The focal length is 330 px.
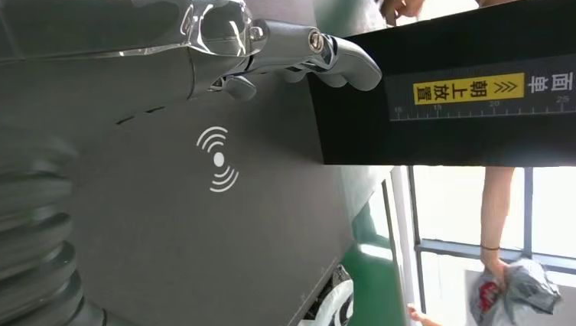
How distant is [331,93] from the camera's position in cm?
33.5

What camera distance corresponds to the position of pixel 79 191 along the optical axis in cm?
16.4

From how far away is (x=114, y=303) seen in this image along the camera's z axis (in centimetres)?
18.1

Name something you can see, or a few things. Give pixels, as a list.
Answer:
- grey bag (512, 295)

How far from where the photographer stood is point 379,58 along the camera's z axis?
0.297m
